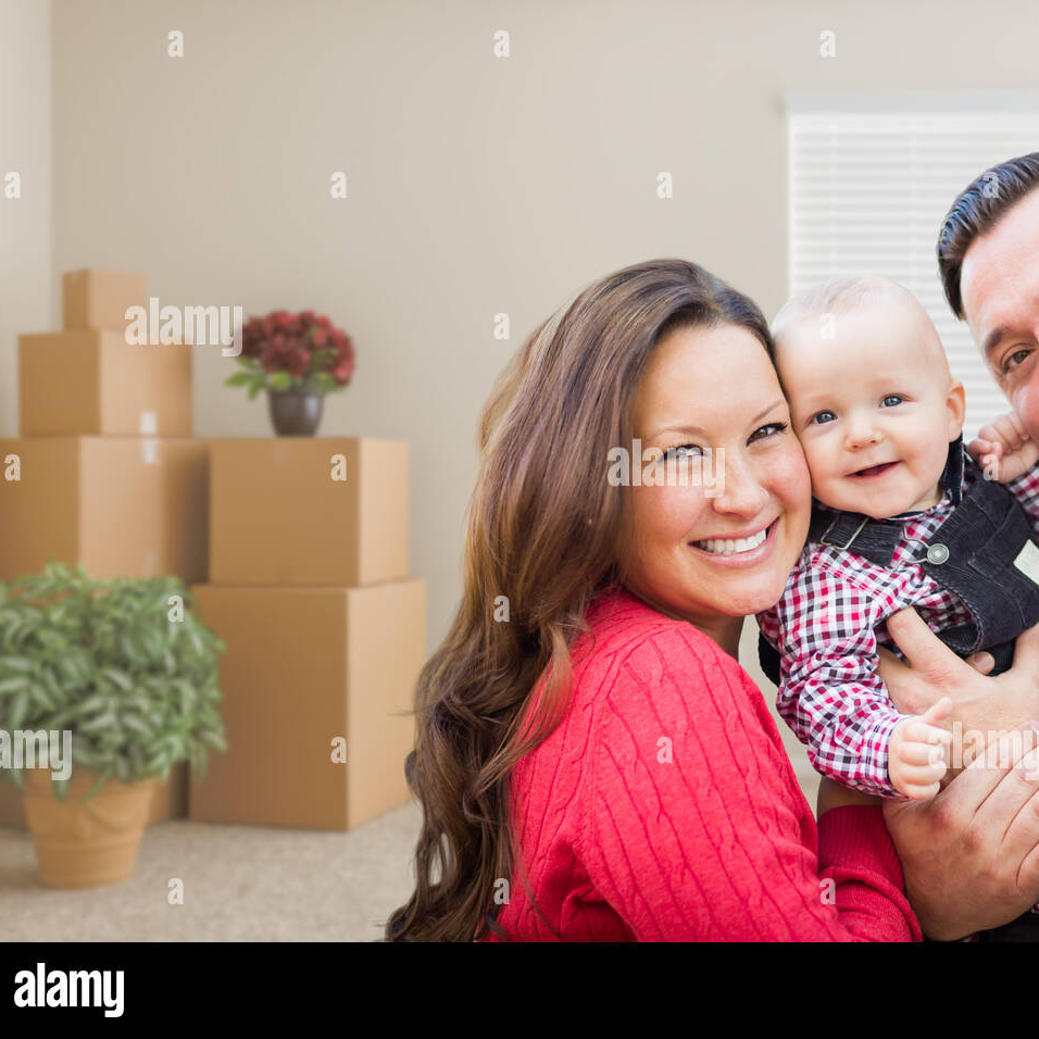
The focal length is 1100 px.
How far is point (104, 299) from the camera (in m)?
3.928
